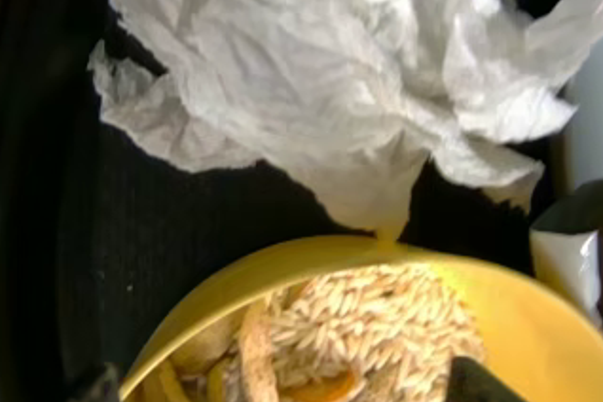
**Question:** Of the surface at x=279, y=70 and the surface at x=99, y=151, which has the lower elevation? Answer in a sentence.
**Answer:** The surface at x=99, y=151 is lower.

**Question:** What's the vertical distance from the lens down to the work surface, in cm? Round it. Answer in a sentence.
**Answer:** The camera is at 14 cm.

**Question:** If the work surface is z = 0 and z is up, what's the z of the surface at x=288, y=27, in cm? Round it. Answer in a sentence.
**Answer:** Its height is 4 cm.

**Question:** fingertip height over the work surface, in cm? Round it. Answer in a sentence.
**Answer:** The tips are 6 cm up.

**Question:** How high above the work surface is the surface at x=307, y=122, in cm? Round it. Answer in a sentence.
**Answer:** Its height is 4 cm.

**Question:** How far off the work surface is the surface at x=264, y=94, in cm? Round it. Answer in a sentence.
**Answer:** It's 4 cm up.

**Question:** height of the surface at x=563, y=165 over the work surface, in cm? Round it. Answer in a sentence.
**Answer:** It's 2 cm up.

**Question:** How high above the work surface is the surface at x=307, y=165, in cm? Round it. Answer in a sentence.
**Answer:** It's 3 cm up.

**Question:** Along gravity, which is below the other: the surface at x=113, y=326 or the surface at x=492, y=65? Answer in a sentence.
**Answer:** It's the surface at x=113, y=326.

